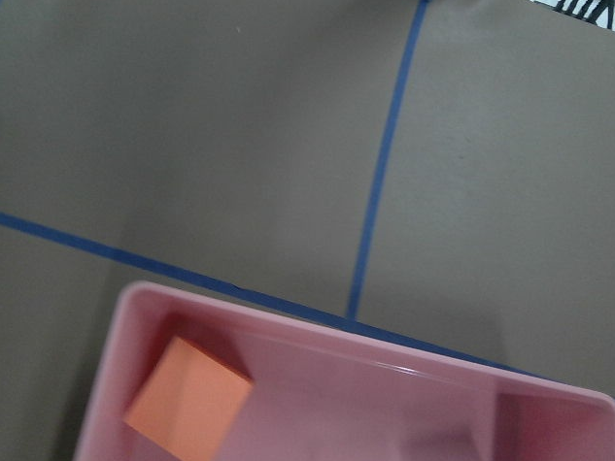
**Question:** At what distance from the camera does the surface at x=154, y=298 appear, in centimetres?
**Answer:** It's 29 centimetres away.

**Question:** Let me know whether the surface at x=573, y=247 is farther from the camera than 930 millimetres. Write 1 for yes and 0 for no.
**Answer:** 0

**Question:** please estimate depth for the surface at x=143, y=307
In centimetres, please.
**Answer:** It's about 30 centimetres away.

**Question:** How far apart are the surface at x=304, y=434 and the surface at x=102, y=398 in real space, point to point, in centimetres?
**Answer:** Close to 16 centimetres.

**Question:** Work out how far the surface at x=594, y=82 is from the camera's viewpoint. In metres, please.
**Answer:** Around 0.48 metres.

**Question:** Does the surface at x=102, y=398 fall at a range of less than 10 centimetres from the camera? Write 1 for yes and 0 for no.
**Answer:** 0

